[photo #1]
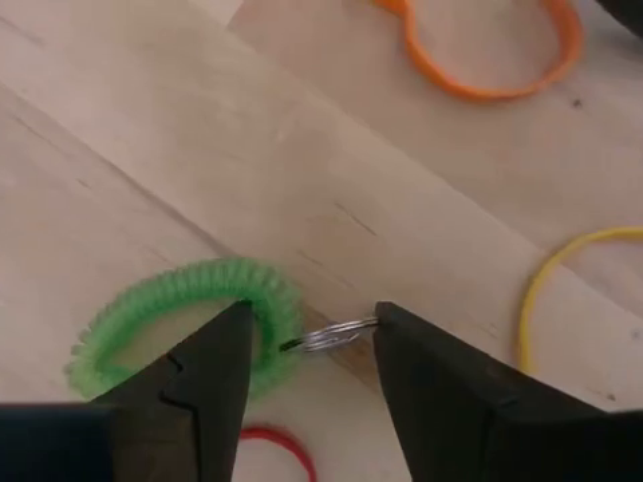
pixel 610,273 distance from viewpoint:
11.2 cm
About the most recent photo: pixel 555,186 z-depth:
11.2 cm
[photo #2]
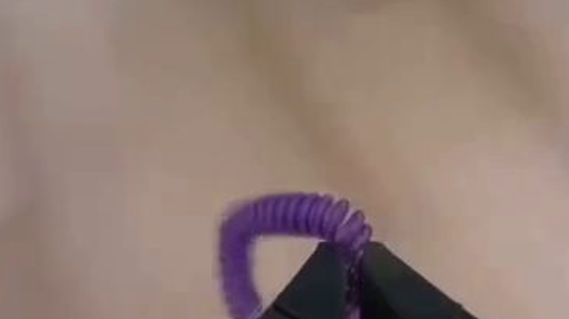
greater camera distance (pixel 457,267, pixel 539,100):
pixel 539,100
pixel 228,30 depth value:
26.5 cm
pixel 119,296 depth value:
18.0 cm
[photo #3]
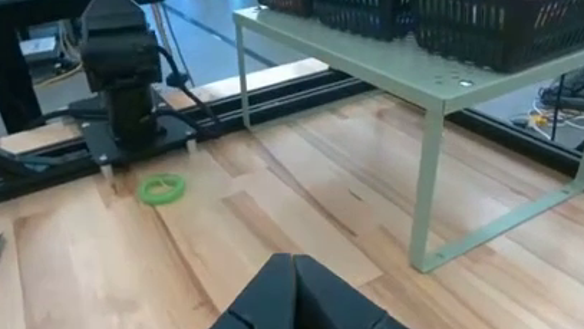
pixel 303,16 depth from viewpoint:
49.6 cm
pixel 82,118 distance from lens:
61.4 cm
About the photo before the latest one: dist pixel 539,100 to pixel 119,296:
22.9 cm
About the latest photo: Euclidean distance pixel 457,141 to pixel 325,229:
23.2 cm
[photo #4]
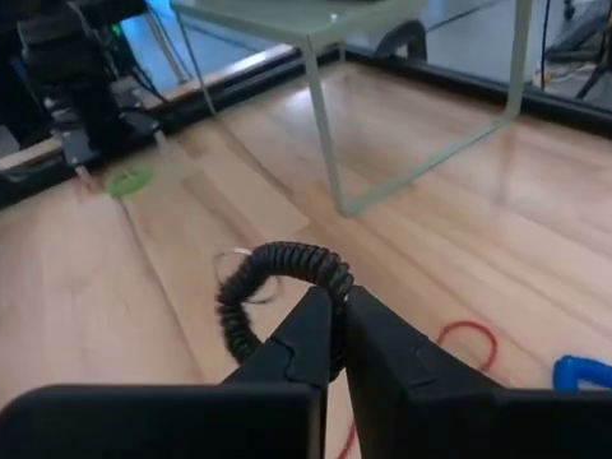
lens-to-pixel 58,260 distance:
39.8 cm
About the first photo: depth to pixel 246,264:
11.1 cm
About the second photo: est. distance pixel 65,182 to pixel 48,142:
2.1 cm
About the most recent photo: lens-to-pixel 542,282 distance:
26.7 cm
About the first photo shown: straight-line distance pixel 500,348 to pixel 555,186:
4.2 cm
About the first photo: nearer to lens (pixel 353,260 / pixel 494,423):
pixel 494,423
